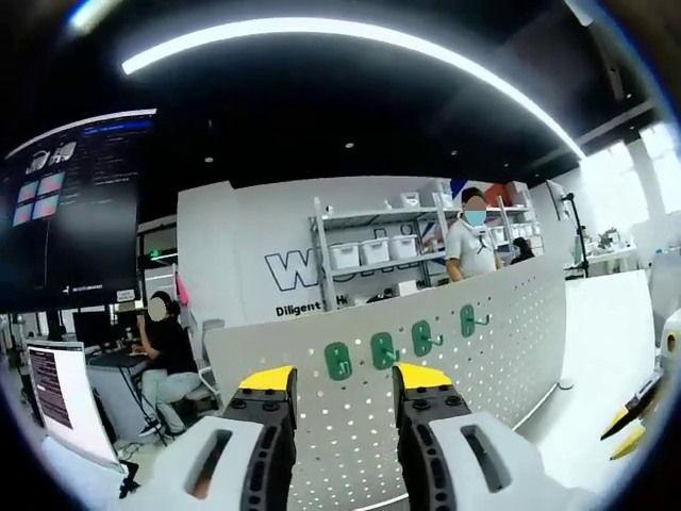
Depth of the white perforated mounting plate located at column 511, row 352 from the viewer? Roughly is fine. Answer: 28 cm
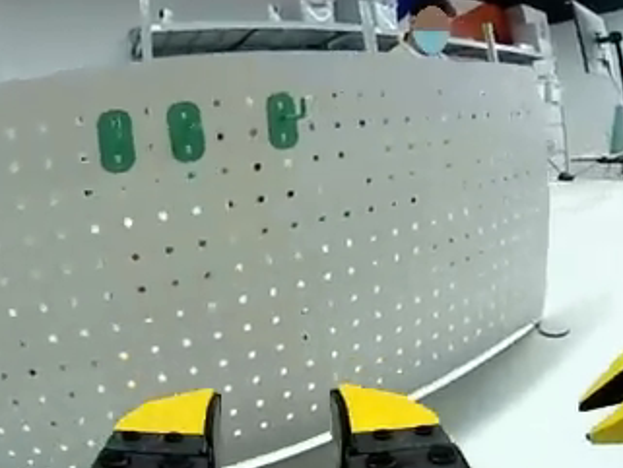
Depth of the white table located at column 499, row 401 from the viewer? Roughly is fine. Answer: 40 cm
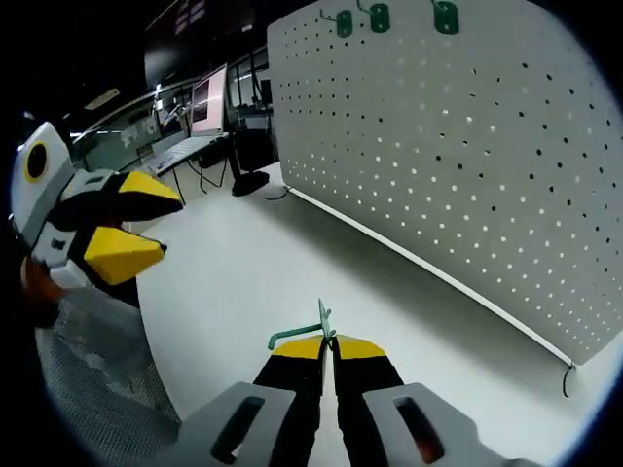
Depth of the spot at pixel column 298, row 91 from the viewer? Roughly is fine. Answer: 27 cm
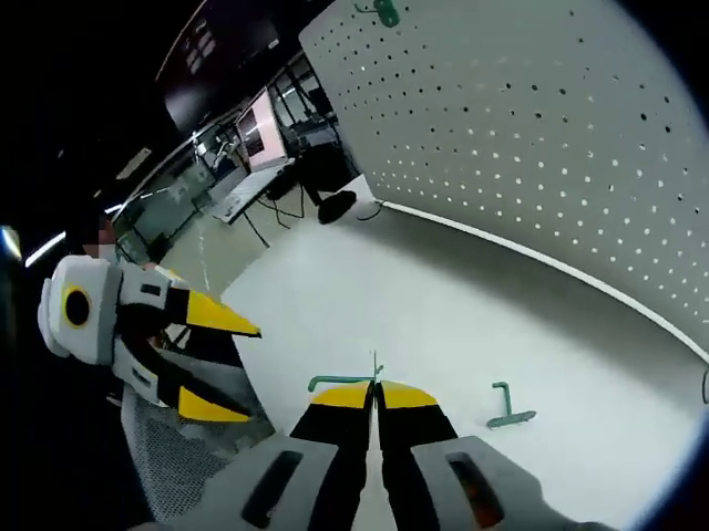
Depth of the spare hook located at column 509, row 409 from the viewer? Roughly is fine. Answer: 15 cm
